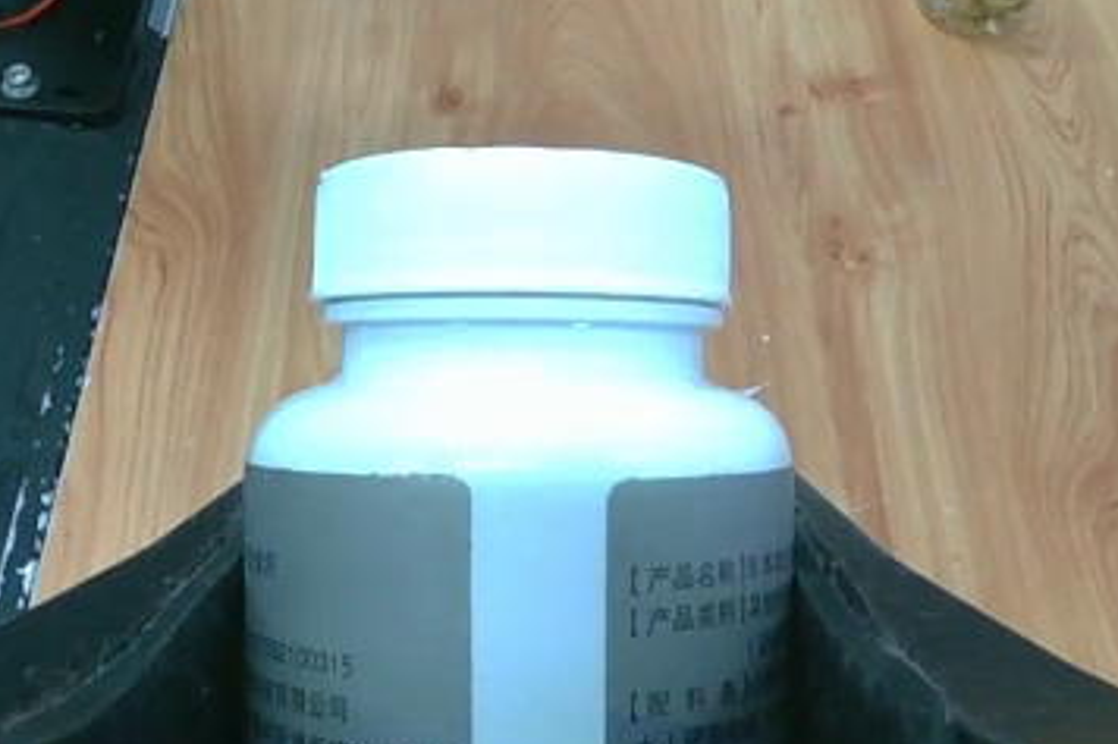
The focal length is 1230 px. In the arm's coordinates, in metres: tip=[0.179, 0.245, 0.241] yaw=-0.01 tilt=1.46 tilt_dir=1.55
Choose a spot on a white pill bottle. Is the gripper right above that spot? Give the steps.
White pill bottle: pixel (519, 525)
Where the gripper would land: (531, 488)
Offset right in the image: about -0.006 m
Offset up in the image: about -0.029 m
Image right, in the arm's axes = (cos(yaw), sin(yaw)) = (cos(-0.01), sin(-0.01)) = (1.000, -0.010)
Image up, in the arm's axes = (-sin(yaw), cos(yaw)) = (0.010, 1.000)
Move = offset right * image right + offset up * image up = -0.006 * (1.000, -0.010) + (-0.029) * (0.010, 1.000) = (-0.006, -0.029) m
New position = tip + move = (0.179, 0.245) + (-0.006, -0.029) = (0.173, 0.216) m
Distance to move = sqrt((-0.006)^2 + (-0.029)^2) = 0.030 m
Lined up (within 0.02 m)? 0.030 >= 0.02, so no
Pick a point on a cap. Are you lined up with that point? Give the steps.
Cap: pixel (438, 218)
Where the gripper would land: (531, 488)
Offset right in the image: about -0.014 m
Offset up in the image: about -0.005 m (measured parallel to the ground, though from here the point appears above the landing spot)
Image right, in the arm's axes = (cos(yaw), sin(yaw)) = (cos(-0.01), sin(-0.01)) = (1.000, -0.010)
Image up, in the arm's axes = (-sin(yaw), cos(yaw)) = (0.010, 1.000)
Move = offset right * image right + offset up * image up = -0.014 * (1.000, -0.010) + (-0.005) * (0.010, 1.000) = (-0.014, -0.005) m
New position = tip + move = (0.179, 0.245) + (-0.014, -0.005) = (0.165, 0.240) m
Distance to move = sqrt((-0.014)^2 + (-0.005)^2) = 0.015 m
Lined up (within 0.02 m)? 0.015 < 0.02, so yes
